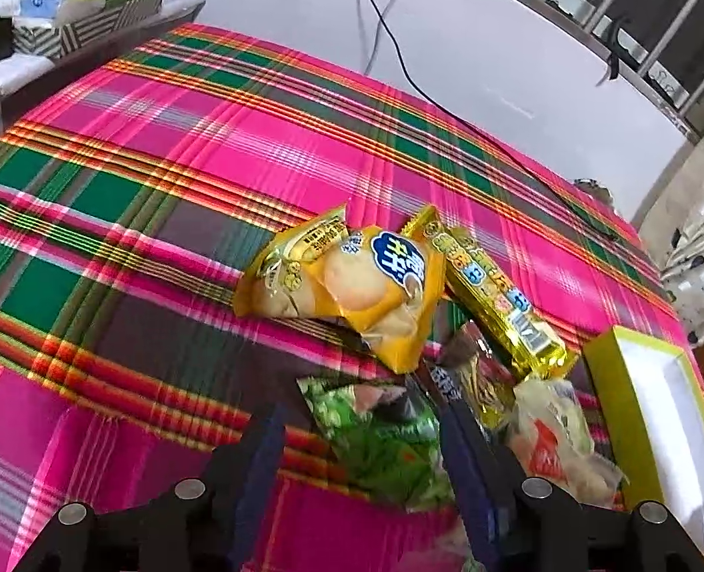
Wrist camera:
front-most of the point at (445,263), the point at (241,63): The point at (445,263)
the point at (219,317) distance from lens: 19 cm
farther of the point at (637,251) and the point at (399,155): The point at (637,251)
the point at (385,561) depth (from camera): 15 cm
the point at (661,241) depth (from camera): 69 cm
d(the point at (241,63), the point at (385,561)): 46 cm
